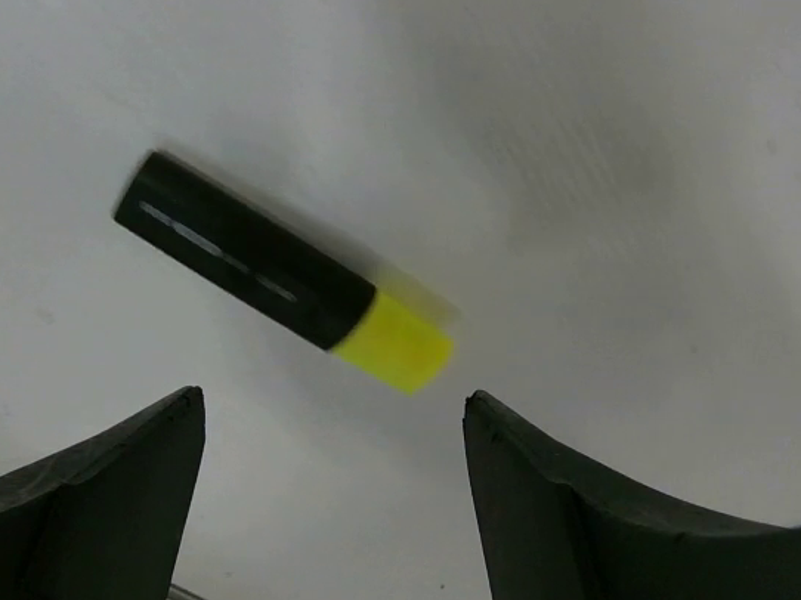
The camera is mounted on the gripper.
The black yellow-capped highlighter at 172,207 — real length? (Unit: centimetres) 10.3 centimeters
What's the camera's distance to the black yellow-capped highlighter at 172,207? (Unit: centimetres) 15.0 centimeters
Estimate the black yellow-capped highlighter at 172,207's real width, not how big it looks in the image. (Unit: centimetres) 2.4 centimeters
